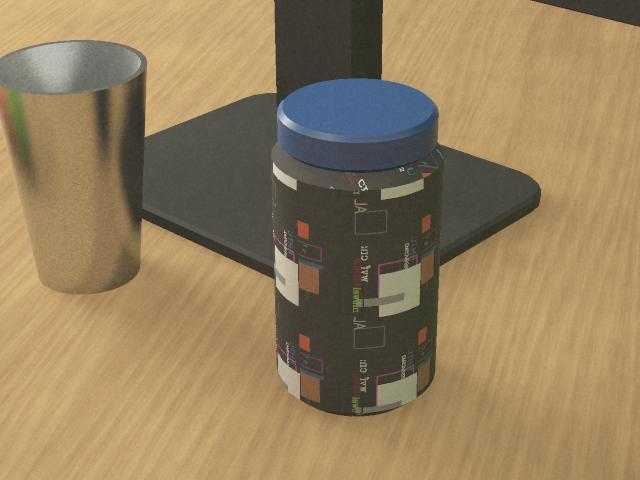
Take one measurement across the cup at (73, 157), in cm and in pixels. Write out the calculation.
Actual size ≈ 12.2 cm
Edges: (73, 40), (73, 293)
Size in the image = 293 - 40 = 253 px
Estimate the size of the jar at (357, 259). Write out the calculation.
Actual size ≈ 13.7 cm
Edges: (357, 78), (357, 415)
Size in the image = 415 - 78 = 337 px
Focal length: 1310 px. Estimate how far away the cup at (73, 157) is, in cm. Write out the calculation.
Depth = focal length × actual size / size in the image = 1310 × 12.2 / 253 = 63.2 cm
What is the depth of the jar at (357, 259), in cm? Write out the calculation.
Depth = focal length × actual size / size in the image = 1310 × 13.7 / 337 = 53.3 cm
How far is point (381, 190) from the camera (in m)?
0.49
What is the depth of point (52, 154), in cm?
59.2
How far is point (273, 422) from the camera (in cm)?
54.2
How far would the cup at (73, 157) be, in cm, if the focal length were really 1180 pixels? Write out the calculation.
Depth = focal length × actual size / size in the image = 1180 × 12.2 / 253 = 56.9 cm
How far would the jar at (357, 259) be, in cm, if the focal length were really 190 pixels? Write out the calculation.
Depth = focal length × actual size / size in the image = 190 × 13.7 / 337 = 7.7 cm
